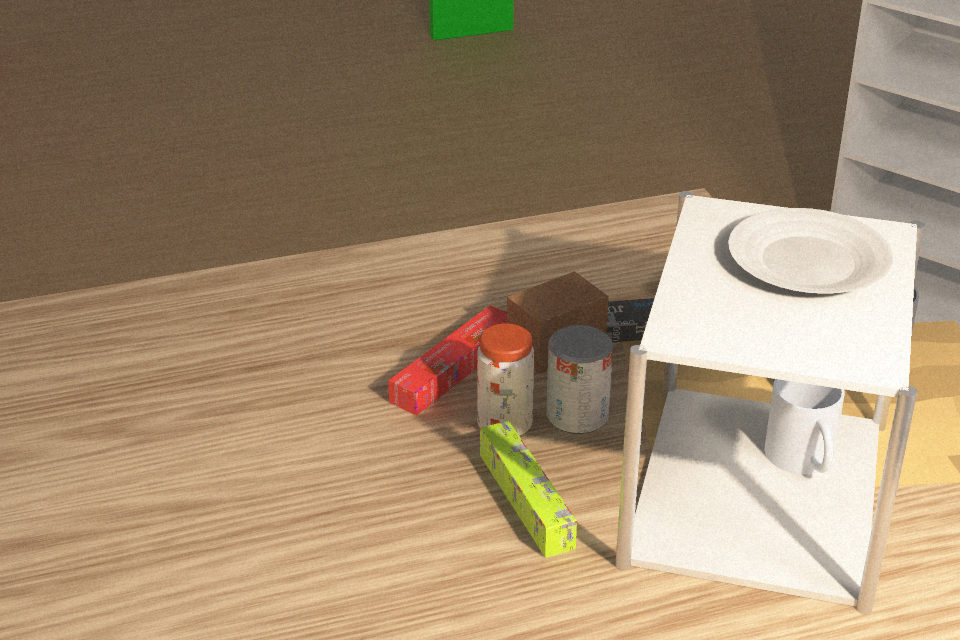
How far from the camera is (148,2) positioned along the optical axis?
488.5 centimetres

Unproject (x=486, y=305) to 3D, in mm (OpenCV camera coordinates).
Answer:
(9, -19, 1995)

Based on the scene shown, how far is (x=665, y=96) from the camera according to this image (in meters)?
4.323

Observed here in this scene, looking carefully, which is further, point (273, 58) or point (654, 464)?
point (273, 58)

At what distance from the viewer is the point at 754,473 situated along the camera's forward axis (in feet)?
5.569

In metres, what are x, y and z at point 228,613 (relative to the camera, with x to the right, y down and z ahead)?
(-0.256, 0.298, 1.534)

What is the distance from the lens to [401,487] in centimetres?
169.4

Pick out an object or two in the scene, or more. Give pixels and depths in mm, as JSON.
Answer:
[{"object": "can", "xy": [579, 379], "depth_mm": 1723}]

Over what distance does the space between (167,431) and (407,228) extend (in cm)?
198.6

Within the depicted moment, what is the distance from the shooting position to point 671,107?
4.266m

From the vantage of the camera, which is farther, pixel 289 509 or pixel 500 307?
pixel 500 307

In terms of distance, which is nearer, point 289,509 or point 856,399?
point 289,509

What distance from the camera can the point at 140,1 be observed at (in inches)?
192.61

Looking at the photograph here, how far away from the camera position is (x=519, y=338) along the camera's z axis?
1714 mm

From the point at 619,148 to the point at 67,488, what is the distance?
259.8cm

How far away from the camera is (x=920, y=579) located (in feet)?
5.166

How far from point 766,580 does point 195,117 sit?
9.811 ft

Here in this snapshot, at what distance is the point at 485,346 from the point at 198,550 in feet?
1.266
